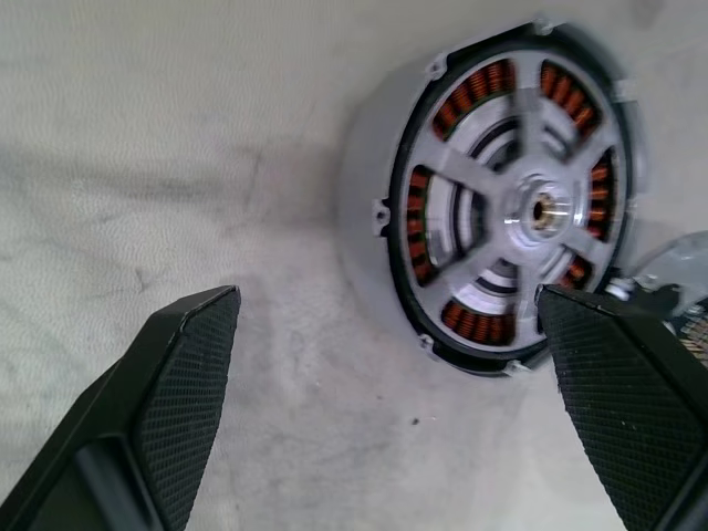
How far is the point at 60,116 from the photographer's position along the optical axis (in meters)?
0.100

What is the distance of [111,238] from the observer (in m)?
0.109

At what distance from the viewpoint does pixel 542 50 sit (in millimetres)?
122

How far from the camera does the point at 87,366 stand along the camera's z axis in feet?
0.363

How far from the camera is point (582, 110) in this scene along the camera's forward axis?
0.435 feet

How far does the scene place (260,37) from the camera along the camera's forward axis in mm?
115

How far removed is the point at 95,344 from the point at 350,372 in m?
0.075

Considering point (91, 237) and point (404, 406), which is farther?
point (404, 406)

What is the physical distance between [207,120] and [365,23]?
0.175ft

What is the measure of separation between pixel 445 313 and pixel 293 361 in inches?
1.92

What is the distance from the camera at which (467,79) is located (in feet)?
0.381

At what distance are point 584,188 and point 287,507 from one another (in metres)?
0.141

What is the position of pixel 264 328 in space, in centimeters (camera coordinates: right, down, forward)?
(-2.5, 1.8, 13.0)

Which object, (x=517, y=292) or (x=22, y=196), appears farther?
(x=517, y=292)

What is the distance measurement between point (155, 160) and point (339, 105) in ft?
0.173

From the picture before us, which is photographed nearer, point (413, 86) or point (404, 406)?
point (413, 86)

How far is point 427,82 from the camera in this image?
0.369 ft

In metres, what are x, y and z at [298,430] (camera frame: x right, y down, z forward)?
(-0.016, 0.053, 0.141)

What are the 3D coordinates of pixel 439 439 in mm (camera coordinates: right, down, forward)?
(35, 67, 170)

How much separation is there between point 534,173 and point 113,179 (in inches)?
4.44

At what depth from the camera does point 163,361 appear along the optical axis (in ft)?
0.213
